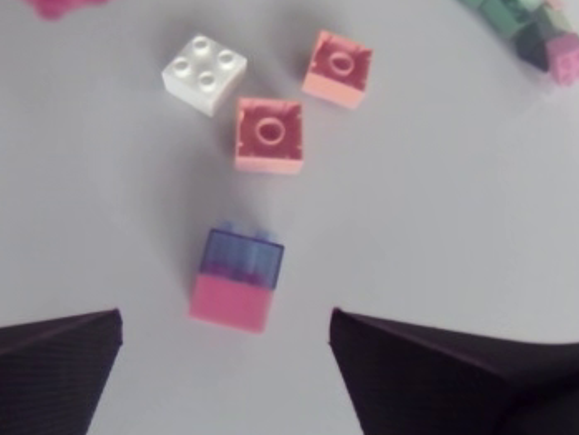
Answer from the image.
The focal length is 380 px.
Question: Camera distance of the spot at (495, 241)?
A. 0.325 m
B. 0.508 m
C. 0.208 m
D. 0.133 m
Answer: C

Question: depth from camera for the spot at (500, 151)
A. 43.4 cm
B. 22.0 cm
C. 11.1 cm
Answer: B

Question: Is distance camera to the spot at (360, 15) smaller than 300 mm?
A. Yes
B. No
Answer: A

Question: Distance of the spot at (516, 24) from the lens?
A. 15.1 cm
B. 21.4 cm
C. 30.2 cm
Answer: B

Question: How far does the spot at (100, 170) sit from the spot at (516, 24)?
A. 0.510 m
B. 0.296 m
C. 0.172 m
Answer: B

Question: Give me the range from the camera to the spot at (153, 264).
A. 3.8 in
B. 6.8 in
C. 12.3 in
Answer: B

